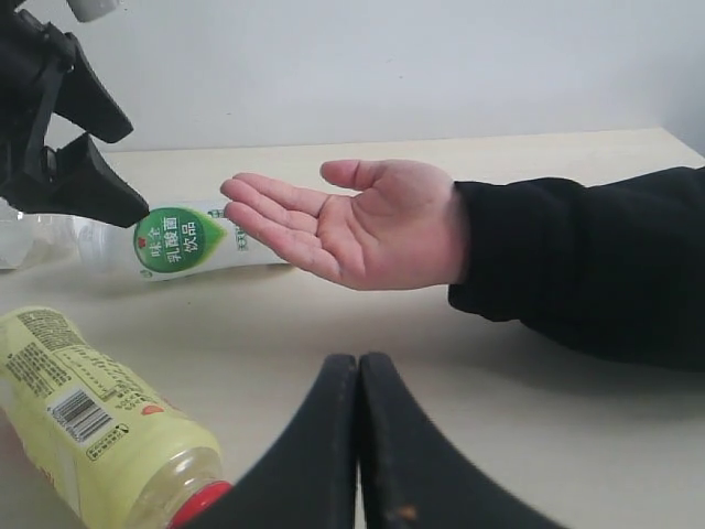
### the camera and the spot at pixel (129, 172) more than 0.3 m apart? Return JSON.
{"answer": true}

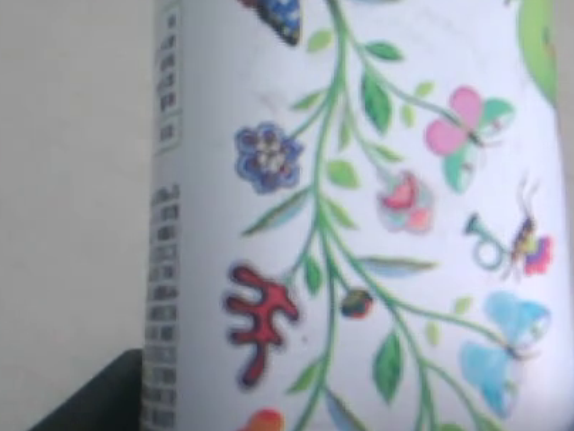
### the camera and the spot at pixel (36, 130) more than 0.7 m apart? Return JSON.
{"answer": false}

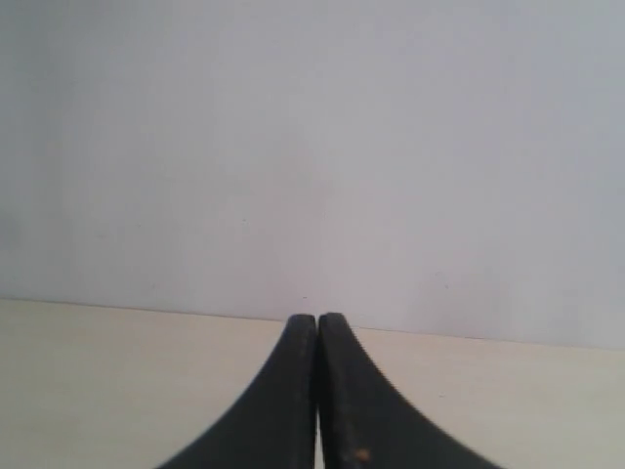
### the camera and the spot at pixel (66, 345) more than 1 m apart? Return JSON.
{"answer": false}

